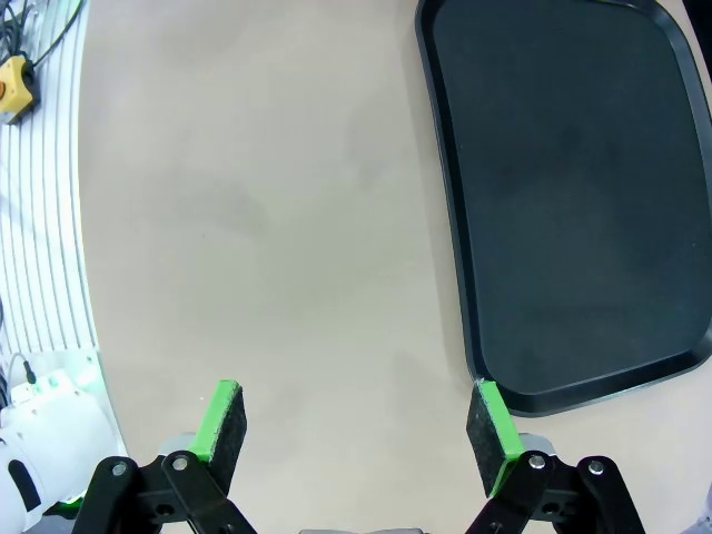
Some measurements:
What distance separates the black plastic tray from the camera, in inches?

10.3

